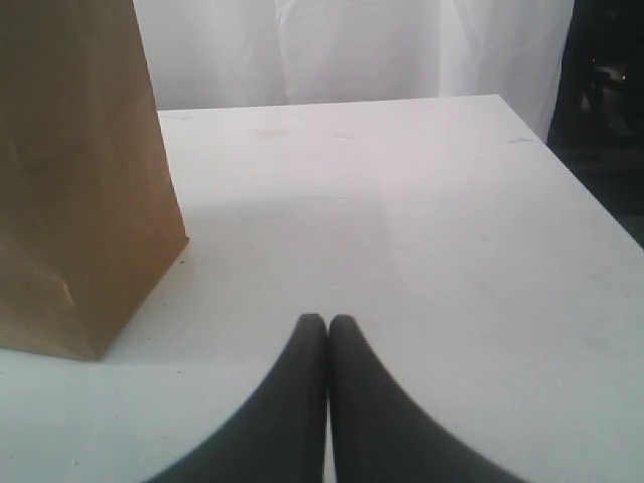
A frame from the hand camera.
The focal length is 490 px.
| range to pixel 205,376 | 32.1 centimetres. |
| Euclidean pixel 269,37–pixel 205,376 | 58.4 centimetres. |
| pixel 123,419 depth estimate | 29.7 centimetres. |
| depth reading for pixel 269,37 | 76.4 centimetres. |
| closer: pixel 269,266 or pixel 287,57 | Pixel 269,266. |
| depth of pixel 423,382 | 30.9 centimetres. |
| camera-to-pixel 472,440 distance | 27.5 centimetres. |
